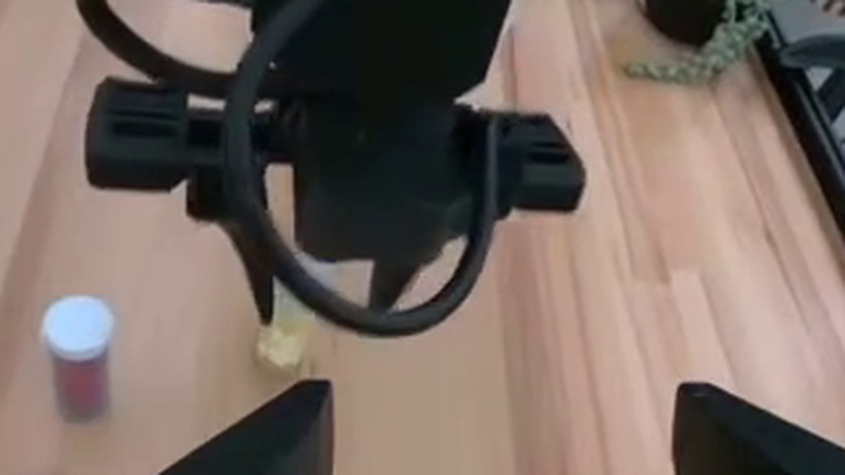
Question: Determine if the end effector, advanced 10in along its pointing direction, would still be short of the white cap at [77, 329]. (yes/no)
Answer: No

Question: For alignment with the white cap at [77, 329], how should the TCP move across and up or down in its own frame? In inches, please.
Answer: left: 5.9 and down: 3.2

